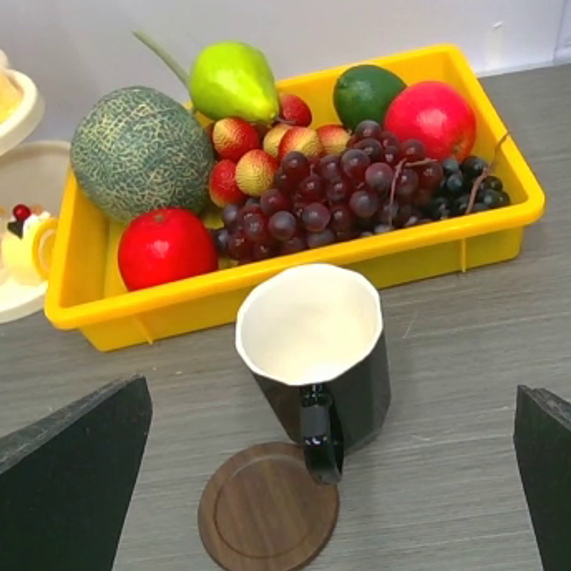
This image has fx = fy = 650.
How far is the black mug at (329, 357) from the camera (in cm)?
40.3
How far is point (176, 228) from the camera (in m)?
0.490
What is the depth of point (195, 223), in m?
0.499
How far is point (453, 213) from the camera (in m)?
0.495
